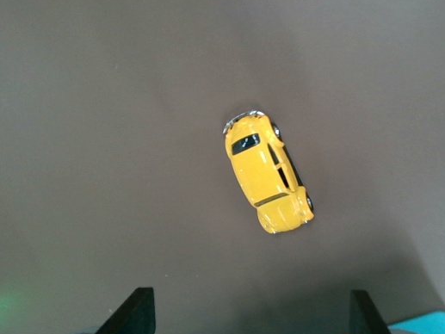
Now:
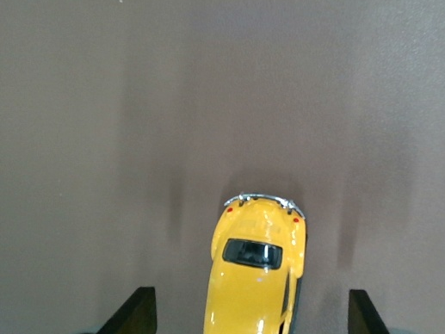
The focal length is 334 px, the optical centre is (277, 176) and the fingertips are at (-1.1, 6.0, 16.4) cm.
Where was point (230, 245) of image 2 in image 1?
[233, 147]
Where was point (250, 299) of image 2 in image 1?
[254, 163]
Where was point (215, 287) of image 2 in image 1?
[237, 170]
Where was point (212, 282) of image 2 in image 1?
[234, 169]
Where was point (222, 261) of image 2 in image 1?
[233, 156]
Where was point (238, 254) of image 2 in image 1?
[238, 148]
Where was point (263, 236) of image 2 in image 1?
[246, 133]
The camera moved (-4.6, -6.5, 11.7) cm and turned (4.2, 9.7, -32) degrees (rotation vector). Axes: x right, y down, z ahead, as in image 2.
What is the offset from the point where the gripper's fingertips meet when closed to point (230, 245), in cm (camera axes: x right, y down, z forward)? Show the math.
In image 1: (233, 147)
Lens distortion: small
Without the rotation = (233, 147) rotated by (-4.2, -9.7, 32) degrees = (193, 135)
Shift in y = 135 - 245 = -110 px
Pixels from centre = 135 - 176 = -41 px
Depth = (focal length * move down - pixels from centre * move ahead) / shift = (334 * (-6.5) - (-41) * 11.7) / (-110) = (-2171 - (-479.7)) / (-110) = -1691.3 / (-110) = 15.4 cm
Right of the camera = (x - centre x) * depth / focal length = (230 - 277) * 15.4 / 334 = -2.2 cm
Down from the camera = (y - centre y) * depth / focal length = (245 - 176) * 15.4 / 334 = 3.2 cm
From the fingertips = (right, down, depth) - fingertips = (-2.2, 3.2, 15.4) - (-1.1, 6.0, 16.4) = (-1.1, -2.8, -1.0) cm
Is that point where the fingertips would close? no
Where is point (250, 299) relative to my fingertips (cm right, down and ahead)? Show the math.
In image 1: (254, 163)
Lens distortion: small
Without the rotation = (254, 163) rotated by (-4.2, -9.7, 32) degrees = (203, 160)
Shift in y = 160 - 299 = -139 px
Pixels from centre = 160 - 176 = -16 px
Depth = (focal length * move down - pixels from centre * move ahead) / shift = (334 * (-6.5) - (-16) * 11.7) / (-139) = (-2171 - (-187.2)) / (-139) = -1983.8 / (-139) = 14.3 cm
Right of the camera = (x - centre x) * depth / focal length = (250 - 277) * 14.3 / 334 = -1.2 cm
Down from the camera = (y - centre y) * depth / focal length = (299 - 176) * 14.3 / 334 = 5.3 cm
From the fingertips = (right, down, depth) - fingertips = (-1.2, 5.3, 14.3) - (-1.1, 6.0, 16.4) = (-0.1, -0.7, -2.1) cm
Is that point where the fingertips would close? yes
